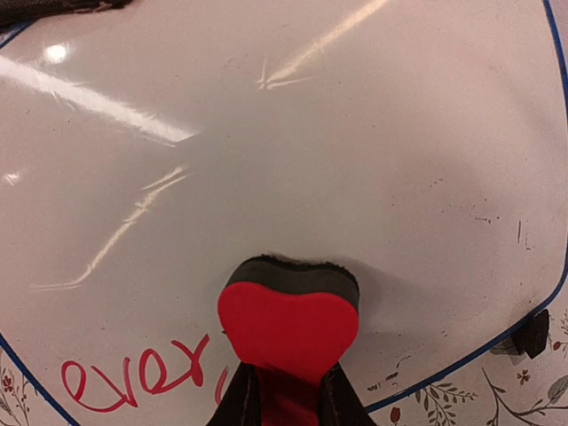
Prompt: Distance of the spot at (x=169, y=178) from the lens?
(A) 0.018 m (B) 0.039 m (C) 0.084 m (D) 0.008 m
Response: C

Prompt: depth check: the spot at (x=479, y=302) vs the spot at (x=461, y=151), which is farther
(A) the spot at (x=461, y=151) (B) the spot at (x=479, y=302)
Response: B

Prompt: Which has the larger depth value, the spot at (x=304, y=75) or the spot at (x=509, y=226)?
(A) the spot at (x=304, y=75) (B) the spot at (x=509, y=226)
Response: B

